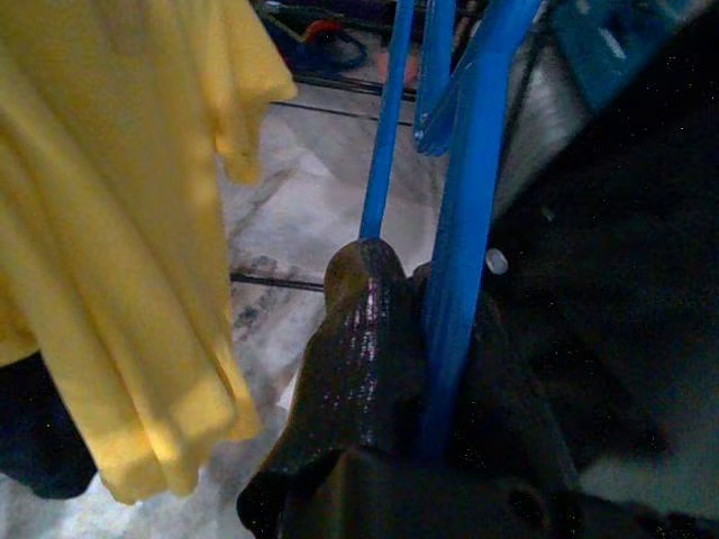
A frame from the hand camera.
Question: depth from camera for point (66, 393)
(a) 23.2 centimetres
(b) 44.3 centimetres
Answer: a

Question: depth from camera for point (364, 247)
(a) 13.9 centimetres
(b) 8.5 centimetres
(c) 22.9 centimetres
(d) 5.2 centimetres
Answer: b

Question: depth from camera for point (126, 326)
(a) 25.1 centimetres
(b) 52.2 centimetres
Answer: a

Question: depth from camera for point (358, 469)
(a) 12.2 centimetres
(b) 8.6 centimetres
(c) 6.0 centimetres
(d) 4.2 centimetres
Answer: c

Question: depth from camera for point (187, 348)
(a) 62.1 centimetres
(b) 130.5 centimetres
(c) 29.5 centimetres
(d) 274.4 centimetres
Answer: c

Question: depth from camera for point (361, 256)
(a) 5.6 centimetres
(b) 8.1 centimetres
Answer: b

Question: What depth would a depth sensor at the camera report for point (336, 481)?
(a) 6.1 centimetres
(b) 3.1 centimetres
Answer: a

